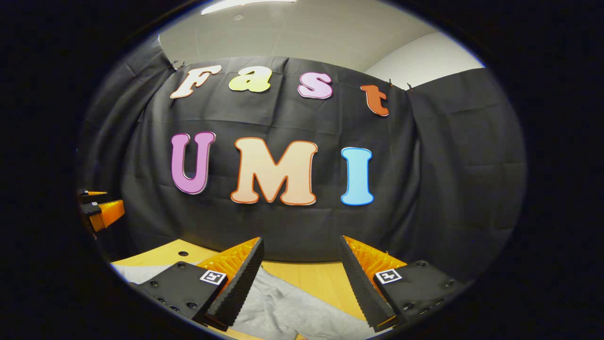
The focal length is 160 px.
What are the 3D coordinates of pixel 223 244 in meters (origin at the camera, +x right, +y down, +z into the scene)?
(-0.381, 0.386, 0.584)

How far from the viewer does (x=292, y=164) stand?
2.152 ft

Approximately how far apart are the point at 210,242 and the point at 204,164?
44.1cm

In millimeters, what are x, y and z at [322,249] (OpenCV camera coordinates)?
(96, 398, 621)

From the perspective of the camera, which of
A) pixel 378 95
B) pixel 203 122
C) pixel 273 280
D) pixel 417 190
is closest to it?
pixel 273 280

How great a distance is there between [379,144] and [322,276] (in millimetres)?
807

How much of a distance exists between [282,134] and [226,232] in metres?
0.58

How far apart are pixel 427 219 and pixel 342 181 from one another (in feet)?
2.03

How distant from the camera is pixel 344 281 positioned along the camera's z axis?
44.9 centimetres

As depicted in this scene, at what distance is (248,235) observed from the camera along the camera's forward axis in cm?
60.0

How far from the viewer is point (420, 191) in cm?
72.0

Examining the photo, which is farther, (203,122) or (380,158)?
(380,158)

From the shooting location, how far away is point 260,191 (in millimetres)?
623

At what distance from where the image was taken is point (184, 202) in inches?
22.05

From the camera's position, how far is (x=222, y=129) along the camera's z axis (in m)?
0.62

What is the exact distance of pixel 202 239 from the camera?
574 mm

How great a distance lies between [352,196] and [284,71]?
0.94 meters

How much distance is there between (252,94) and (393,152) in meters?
0.87

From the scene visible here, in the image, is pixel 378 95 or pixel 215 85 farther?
pixel 378 95

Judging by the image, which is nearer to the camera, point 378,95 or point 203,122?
point 203,122

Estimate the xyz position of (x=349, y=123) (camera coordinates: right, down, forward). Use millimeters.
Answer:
(256, -307, 748)

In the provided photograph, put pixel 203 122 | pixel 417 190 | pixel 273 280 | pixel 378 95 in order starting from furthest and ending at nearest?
pixel 378 95
pixel 417 190
pixel 203 122
pixel 273 280

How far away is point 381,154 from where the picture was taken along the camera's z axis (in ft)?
2.45
